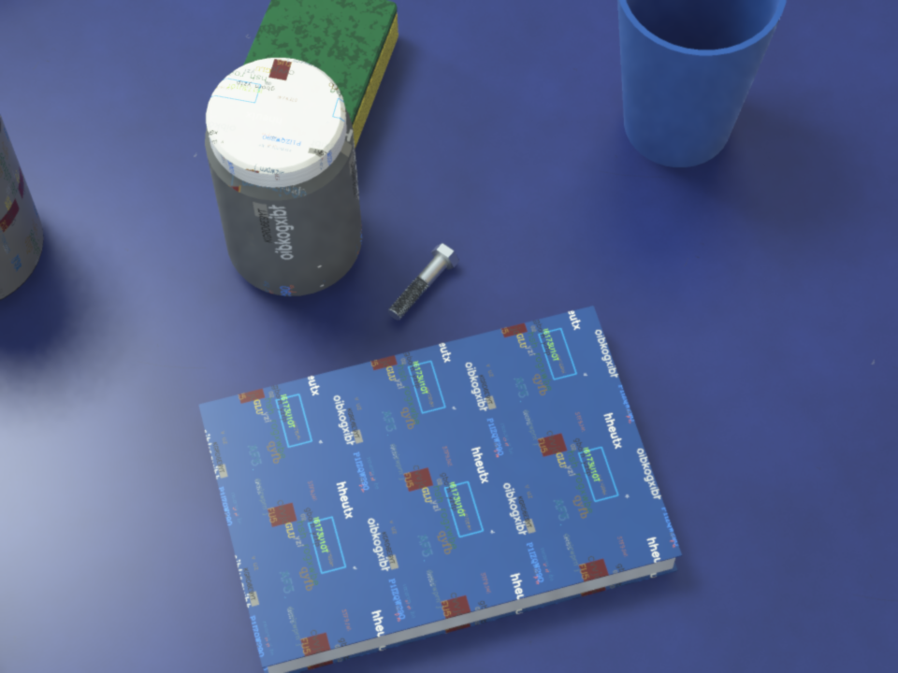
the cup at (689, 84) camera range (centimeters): 91.1
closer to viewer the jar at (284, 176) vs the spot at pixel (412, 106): jar at (284, 176)
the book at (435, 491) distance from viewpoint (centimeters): 89.0
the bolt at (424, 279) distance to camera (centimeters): 95.2
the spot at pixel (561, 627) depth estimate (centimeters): 88.1
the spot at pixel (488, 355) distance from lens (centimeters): 92.1
